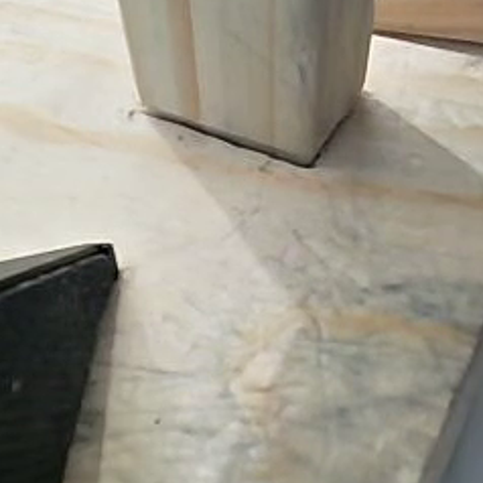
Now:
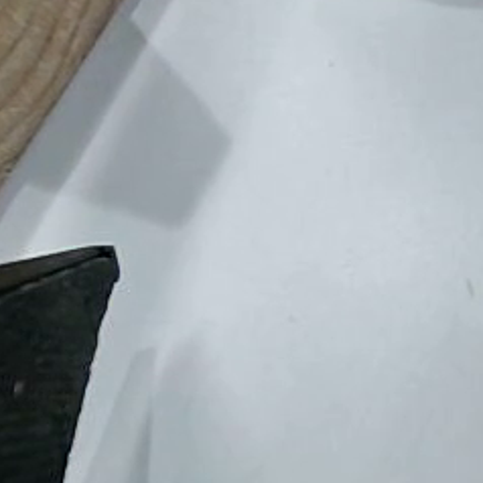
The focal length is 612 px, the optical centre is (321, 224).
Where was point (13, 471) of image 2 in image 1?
on the gripper
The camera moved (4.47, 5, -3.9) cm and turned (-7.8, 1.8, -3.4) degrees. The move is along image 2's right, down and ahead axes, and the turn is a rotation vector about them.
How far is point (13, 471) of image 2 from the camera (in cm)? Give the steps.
Same point in image 1: it moves with the camera, so can't triangulate
Depth: about 7.0 cm
